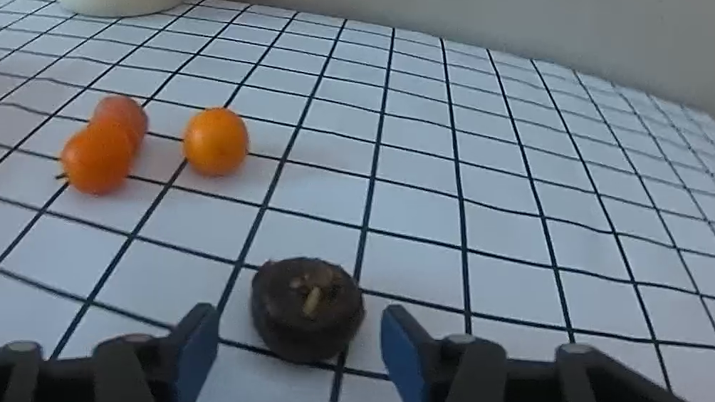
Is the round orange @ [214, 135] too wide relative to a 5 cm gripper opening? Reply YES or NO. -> NO
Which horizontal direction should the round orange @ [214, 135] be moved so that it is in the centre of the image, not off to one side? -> right
